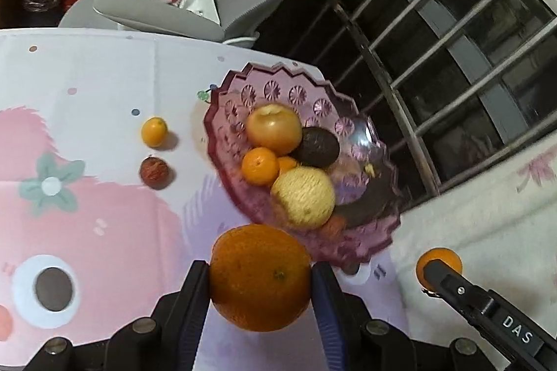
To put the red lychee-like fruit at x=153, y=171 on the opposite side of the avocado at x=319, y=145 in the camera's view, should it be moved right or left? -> right
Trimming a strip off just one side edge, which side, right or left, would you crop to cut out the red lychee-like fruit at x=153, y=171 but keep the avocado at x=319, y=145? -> left
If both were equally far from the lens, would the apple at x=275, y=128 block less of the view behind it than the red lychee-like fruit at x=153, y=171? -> no
